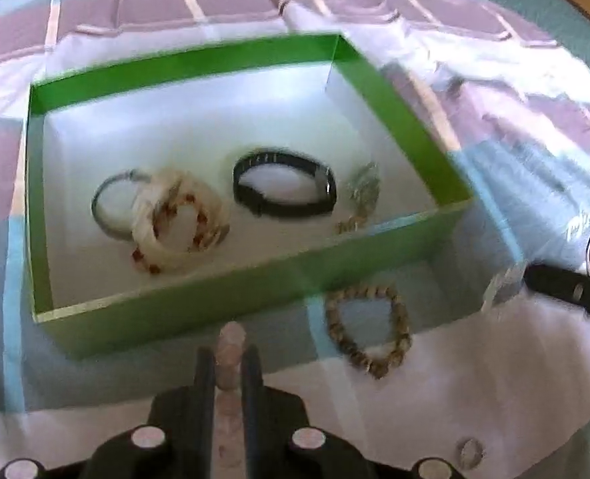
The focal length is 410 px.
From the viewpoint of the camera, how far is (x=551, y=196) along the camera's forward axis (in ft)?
1.190

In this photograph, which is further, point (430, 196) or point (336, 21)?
point (336, 21)

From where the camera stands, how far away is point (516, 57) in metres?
0.566

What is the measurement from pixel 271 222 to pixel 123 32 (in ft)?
1.078

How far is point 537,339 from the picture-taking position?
293 mm

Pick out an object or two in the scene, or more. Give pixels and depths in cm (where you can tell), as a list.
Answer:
- green box (246, 292): 23.0 cm
- brown wooden bead bracelet (369, 328)
- pale pink beaded bracelet (231, 358)
- thin grey bangle (109, 205)
- small ring (471, 453)
- black watch (283, 185): 32.4 cm

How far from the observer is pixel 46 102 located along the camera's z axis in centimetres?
27.3

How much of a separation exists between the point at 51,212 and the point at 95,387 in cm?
12.8

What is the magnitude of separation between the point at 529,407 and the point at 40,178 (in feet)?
1.295

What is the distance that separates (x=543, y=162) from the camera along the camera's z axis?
0.391 metres

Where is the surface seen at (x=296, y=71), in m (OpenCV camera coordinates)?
(0.005, -0.156, 0.362)

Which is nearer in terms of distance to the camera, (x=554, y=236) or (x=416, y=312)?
(x=416, y=312)

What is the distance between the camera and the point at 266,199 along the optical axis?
0.965 feet

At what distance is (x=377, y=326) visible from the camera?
0.275m

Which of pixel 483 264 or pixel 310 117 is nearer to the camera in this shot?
pixel 483 264

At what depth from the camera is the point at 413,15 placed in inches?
22.34

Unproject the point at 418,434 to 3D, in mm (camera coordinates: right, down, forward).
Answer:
(85, 125, 239)

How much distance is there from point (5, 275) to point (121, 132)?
0.158m
